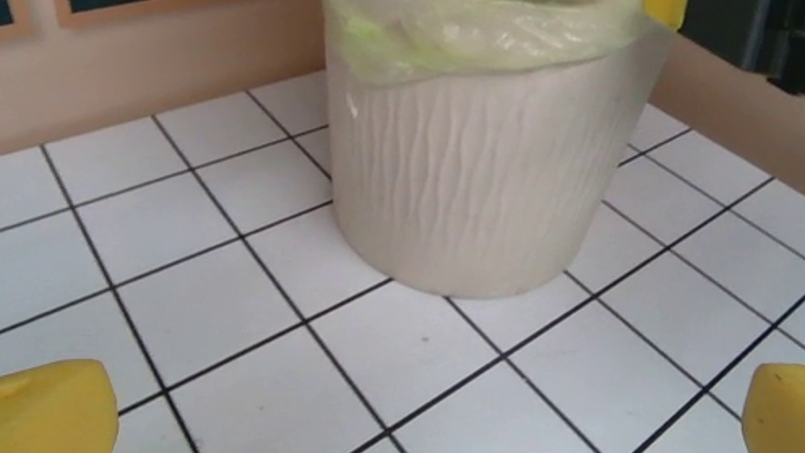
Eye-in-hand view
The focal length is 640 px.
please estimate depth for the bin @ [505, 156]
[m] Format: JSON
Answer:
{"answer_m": 0.375}
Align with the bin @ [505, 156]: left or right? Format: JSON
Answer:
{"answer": "right"}
